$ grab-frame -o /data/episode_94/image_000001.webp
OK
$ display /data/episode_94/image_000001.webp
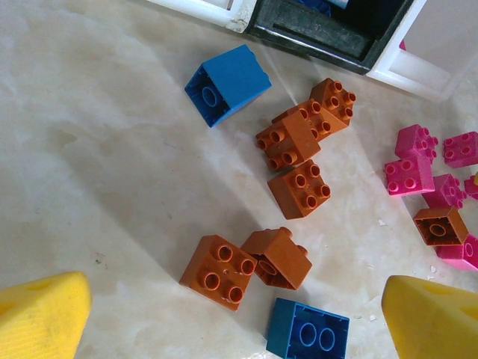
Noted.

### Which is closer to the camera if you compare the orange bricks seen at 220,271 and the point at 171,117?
The closer one is the orange bricks seen at 220,271.

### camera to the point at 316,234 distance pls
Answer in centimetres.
The depth is 22.4 cm.

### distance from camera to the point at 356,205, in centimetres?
About 25.2 cm.

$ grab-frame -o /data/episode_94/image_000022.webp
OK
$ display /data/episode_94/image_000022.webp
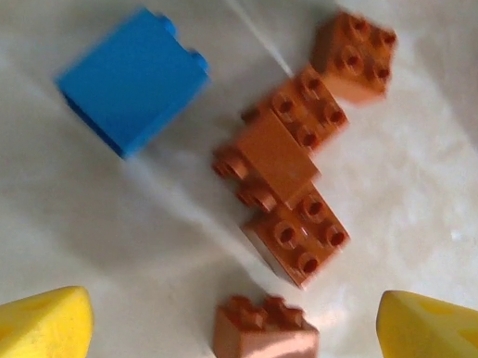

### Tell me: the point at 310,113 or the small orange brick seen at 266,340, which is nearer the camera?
It looks like the small orange brick seen at 266,340 is nearer.

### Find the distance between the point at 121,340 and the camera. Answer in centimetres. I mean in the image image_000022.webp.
It's 14.2 cm away.

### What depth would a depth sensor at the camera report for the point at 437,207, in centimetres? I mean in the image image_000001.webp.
Estimated at 28.1 cm.

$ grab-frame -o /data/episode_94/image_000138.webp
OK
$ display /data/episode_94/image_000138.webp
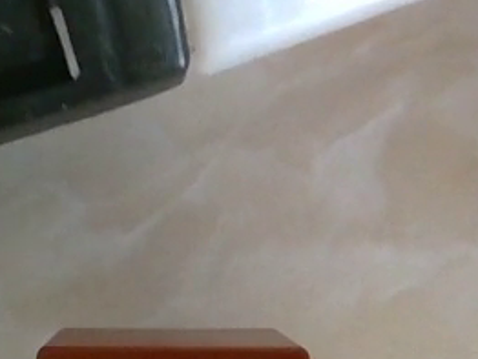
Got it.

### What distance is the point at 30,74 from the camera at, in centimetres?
I'd estimate 9.0 cm.

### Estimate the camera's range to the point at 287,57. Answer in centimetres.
The point at 287,57 sits about 13.1 cm away.

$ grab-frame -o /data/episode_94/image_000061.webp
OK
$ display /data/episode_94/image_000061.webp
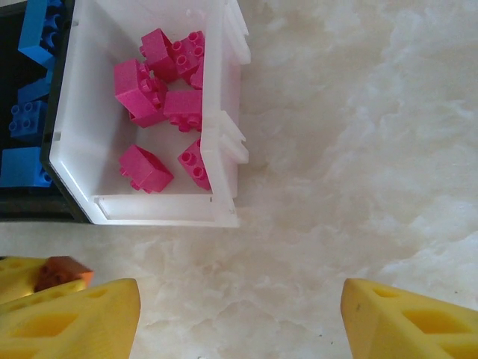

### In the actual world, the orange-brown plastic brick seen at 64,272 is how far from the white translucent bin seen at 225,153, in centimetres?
About 16.0 cm, straight-line.

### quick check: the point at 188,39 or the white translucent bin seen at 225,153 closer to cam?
That's the white translucent bin seen at 225,153.

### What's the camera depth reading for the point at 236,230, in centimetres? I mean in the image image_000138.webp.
Maybe 12.6 cm.

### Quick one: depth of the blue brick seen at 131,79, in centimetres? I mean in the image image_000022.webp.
Close to 11.5 cm.

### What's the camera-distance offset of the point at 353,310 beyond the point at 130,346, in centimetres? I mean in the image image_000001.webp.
The point at 353,310 sits 7.6 cm further back.

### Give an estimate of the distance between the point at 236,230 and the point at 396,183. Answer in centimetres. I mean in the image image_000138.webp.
About 3.0 cm apart.

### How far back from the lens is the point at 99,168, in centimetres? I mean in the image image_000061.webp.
22.5 cm, roughly.

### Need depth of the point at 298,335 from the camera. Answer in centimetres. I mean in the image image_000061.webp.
Roughly 20.4 cm from the viewpoint.

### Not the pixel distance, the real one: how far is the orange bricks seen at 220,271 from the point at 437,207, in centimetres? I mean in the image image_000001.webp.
Close to 23.8 cm.

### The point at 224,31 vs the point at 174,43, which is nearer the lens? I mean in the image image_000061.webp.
The point at 224,31 sits closer.

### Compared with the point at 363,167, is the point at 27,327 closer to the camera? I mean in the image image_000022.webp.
Yes.

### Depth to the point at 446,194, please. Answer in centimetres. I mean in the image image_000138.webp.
I'd estimate 13.2 cm.

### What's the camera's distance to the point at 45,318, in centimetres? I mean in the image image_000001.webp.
Around 7.4 cm.

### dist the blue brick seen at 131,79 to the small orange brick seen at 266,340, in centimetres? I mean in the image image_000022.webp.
About 10.0 cm, straight-line.

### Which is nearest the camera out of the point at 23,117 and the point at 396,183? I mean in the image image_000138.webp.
The closer one is the point at 23,117.

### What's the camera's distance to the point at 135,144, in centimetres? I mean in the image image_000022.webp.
That's 11.6 cm.

